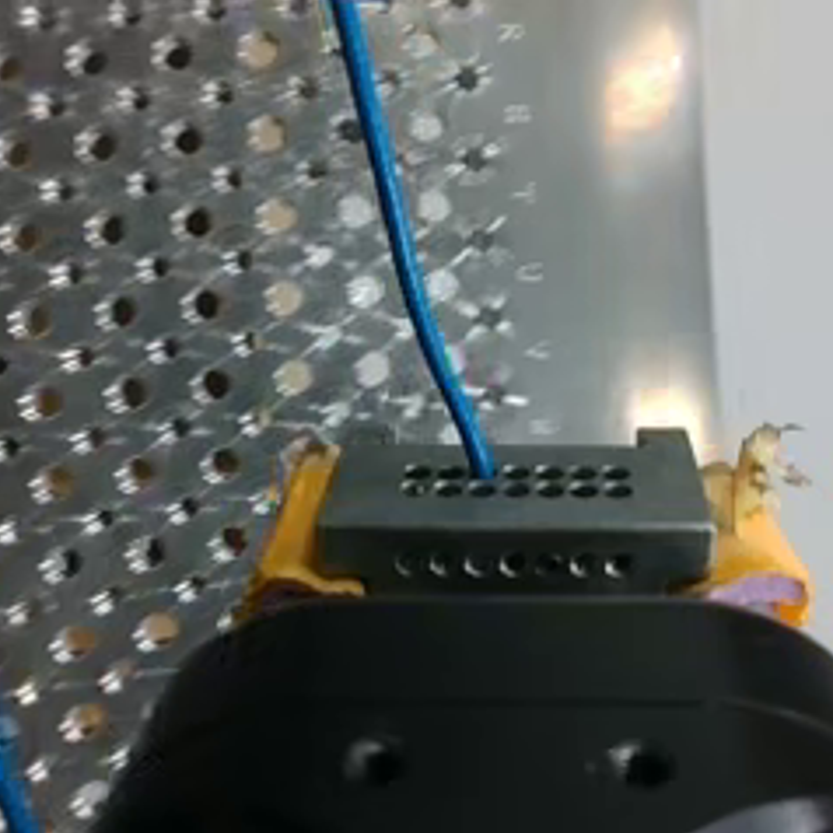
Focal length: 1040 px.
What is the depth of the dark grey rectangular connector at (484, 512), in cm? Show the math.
Physical size ≈ 4.1 cm
Opposite edges: (323, 512), (705, 512)
Apparent size = 705 − 323 = 382 px
Depth = focal length × physical size ÷ apparent size = 1040 × 4.1 ÷ 382 = 11.2 cm
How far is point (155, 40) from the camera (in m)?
0.254
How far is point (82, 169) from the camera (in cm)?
25.4
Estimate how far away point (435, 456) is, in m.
0.123
